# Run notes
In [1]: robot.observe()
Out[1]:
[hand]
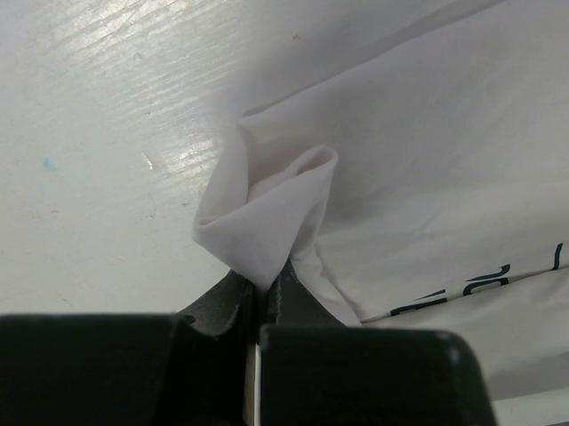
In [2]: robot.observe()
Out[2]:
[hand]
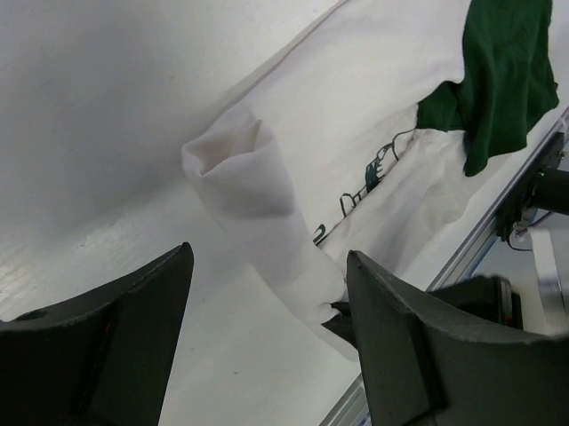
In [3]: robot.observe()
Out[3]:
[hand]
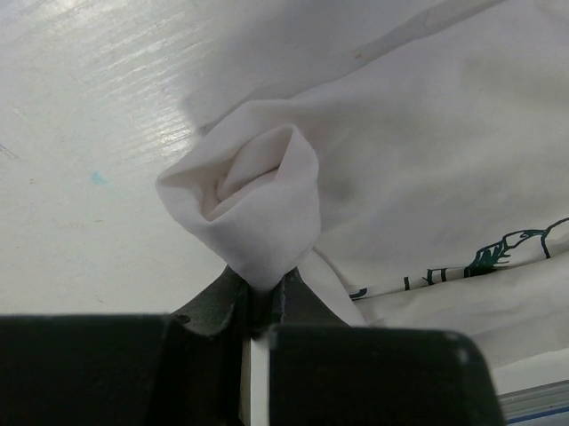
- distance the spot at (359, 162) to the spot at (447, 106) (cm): 4
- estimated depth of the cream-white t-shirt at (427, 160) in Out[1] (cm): 13
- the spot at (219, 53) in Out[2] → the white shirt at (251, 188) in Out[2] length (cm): 7
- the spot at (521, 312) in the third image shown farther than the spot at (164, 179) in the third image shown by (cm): 8
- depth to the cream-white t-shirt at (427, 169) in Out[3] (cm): 14
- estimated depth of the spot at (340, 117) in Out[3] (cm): 12
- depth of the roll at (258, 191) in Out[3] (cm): 12
